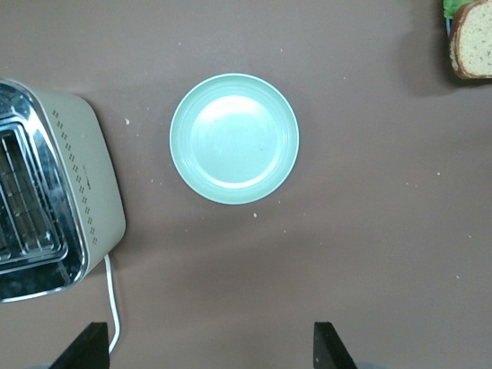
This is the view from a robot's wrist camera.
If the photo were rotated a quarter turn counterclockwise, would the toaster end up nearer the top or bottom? Bottom.
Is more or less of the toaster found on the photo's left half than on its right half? More.
